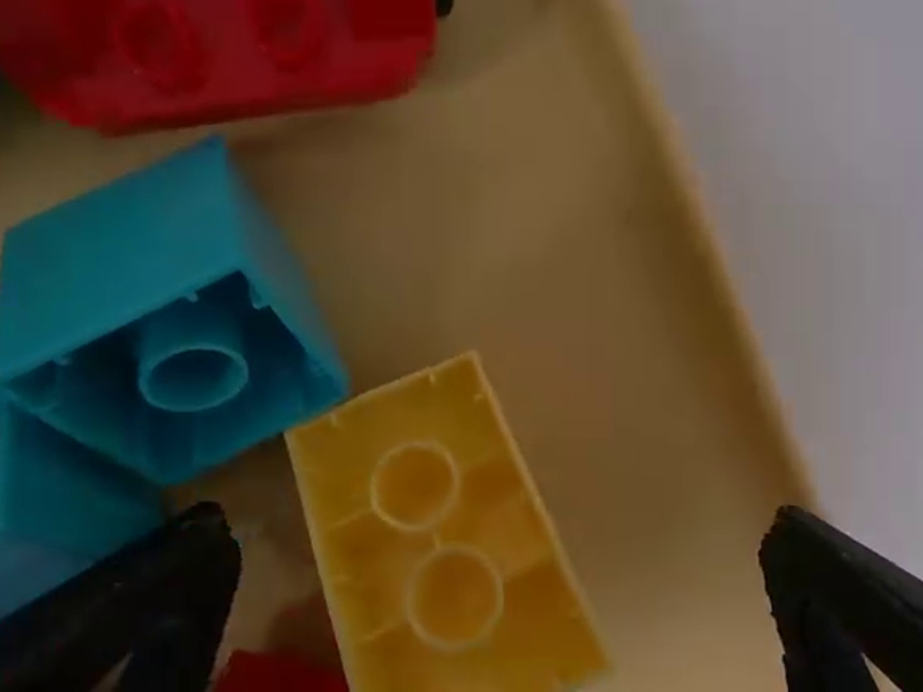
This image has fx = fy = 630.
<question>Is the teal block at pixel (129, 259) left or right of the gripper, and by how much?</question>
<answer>My estimate is 4.5 cm to the left.</answer>
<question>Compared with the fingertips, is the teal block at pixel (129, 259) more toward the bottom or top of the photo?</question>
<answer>The teal block at pixel (129, 259) is nearer the top of the photo than the fingertips.</answer>
